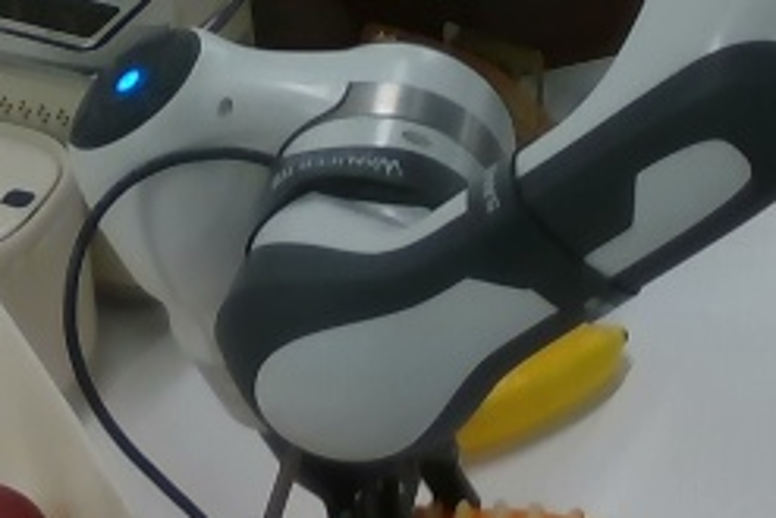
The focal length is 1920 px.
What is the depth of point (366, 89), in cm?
75.9
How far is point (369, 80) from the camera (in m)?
0.763
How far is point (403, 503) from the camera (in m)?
0.897
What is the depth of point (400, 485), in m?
0.898
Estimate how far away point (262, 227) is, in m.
0.733
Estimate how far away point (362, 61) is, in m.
0.772
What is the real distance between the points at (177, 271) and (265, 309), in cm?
10.5
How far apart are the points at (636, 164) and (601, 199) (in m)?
0.018
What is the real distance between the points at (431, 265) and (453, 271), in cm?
0.8
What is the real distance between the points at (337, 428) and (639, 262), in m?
0.129
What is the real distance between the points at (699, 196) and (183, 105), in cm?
22.0
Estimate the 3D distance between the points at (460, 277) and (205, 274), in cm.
16.1
